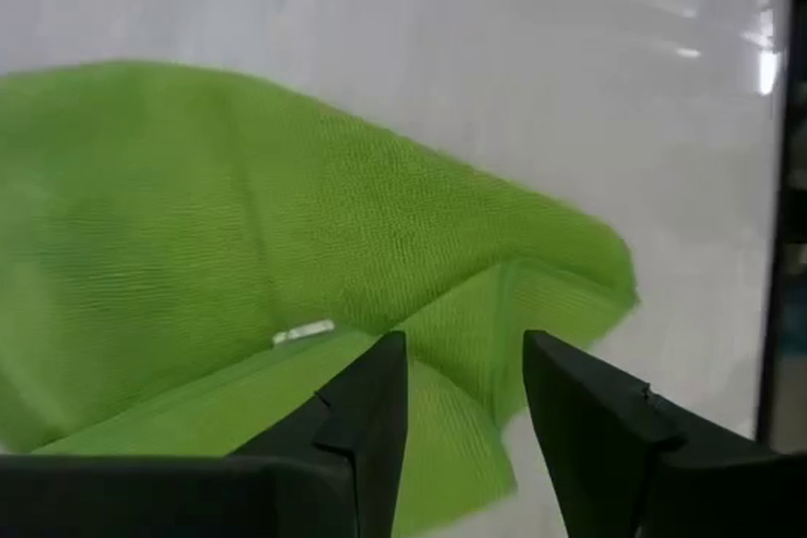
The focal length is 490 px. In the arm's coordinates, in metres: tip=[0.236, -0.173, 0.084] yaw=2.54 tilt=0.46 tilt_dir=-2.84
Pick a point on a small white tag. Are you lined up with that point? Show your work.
Small white tag: at (319, 328)
Spot straight below the gripper: (385, 327)
Gap right in the picture ≈ -0.025 m
Gap up in the picture ≈ 0.000 m
Picture right, in the arm's axes = (cos(yaw), sin(yaw)) = (cos(2.54), sin(2.54)) = (-0.824, 0.566)
Picture up, in the arm's axes = (-sin(yaw), cos(yaw)) = (-0.566, -0.824)
Move = gap right × picture right + gap up × picture up = -0.025 × (-0.824, 0.566) + 0.000 × (-0.566, -0.824) = (0.021, -0.014) m
Goal = tip + move = (0.236, -0.173) + (0.021, -0.014) = (0.257, -0.187) m
Length of the move = √(0.021² + (-0.014)²) = 0.025 m
Lined up (within 0.02 m)? 0.025 ≥ 0.02, so no
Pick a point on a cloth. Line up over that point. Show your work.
Cloth: at (183, 214)
Spot straight below the gripper: (385, 327)
Gap right in the picture ≈ -0.071 m
Gap up in the picture ≈ 0.040 m
Picture right, in the arm's axes = (cos(yaw), sin(yaw)) = (cos(2.54), sin(2.54)) = (-0.824, 0.566)
Picture up, in the arm's axes = (-sin(yaw), cos(yaw)) = (-0.566, -0.824)
Move = gap right × picture right + gap up × picture up = -0.071 × (-0.824, 0.566) + 0.040 × (-0.566, -0.824) = (0.036, -0.073) m
Goal = tip + move = (0.236, -0.173) + (0.036, -0.073) = (0.272, -0.246) m
Length of the move = √(0.036² + (-0.073)²) = 0.081 m
Lined up already (within 0.02 m)? 0.081 ≥ 0.02, so no
